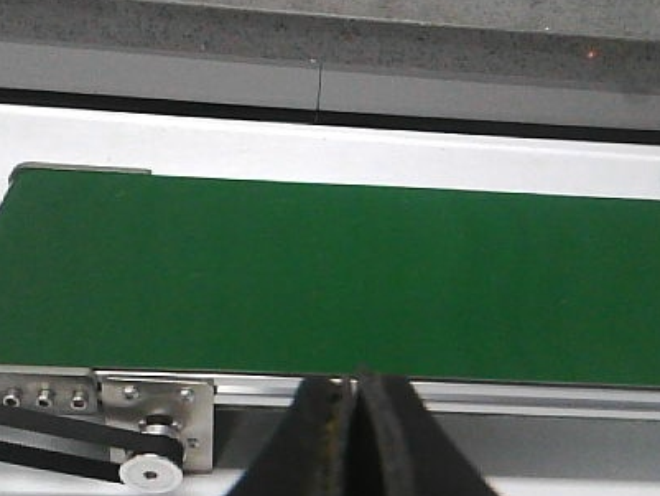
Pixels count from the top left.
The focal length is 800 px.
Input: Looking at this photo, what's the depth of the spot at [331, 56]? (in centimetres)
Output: 62
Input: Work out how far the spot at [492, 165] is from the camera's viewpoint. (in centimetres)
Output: 62
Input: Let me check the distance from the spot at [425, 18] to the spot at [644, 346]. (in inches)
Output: 12
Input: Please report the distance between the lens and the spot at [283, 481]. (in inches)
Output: 3
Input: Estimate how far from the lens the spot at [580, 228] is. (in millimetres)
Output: 460
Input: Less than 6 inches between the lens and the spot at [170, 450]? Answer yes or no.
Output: No
